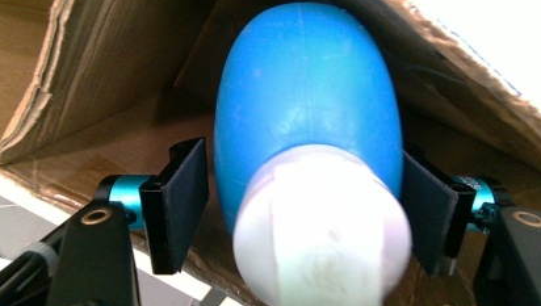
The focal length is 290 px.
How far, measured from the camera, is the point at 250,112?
6.5 centimetres

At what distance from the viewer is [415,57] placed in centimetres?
8.1

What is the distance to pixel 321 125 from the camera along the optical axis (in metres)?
0.061

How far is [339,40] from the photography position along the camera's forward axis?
6.8cm

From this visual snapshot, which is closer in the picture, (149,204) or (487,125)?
(149,204)

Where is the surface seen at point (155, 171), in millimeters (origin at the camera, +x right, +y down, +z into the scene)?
(-48, 8, 119)

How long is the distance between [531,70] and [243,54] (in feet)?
0.865

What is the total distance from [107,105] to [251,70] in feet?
0.268

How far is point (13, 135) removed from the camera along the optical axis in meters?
0.073

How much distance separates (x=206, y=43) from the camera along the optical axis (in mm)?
218

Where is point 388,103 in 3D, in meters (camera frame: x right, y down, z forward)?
(0.028, -0.012, 0.069)

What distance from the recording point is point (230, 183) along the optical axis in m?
0.068

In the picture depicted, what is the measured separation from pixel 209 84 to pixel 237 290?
0.558 feet

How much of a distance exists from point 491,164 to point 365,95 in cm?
9.2

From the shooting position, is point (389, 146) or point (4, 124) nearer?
point (389, 146)

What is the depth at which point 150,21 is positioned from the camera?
0.375 feet

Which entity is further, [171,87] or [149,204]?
[171,87]

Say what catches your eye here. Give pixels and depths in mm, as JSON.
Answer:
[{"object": "white cap", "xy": [322, 230], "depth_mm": 45}]
